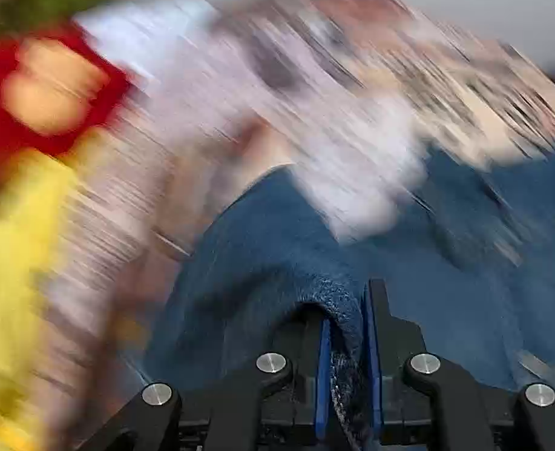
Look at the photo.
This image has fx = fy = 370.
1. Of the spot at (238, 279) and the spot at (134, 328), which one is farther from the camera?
the spot at (134, 328)
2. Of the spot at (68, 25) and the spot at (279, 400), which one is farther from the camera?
the spot at (68, 25)
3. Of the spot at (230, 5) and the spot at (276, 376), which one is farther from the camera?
the spot at (230, 5)
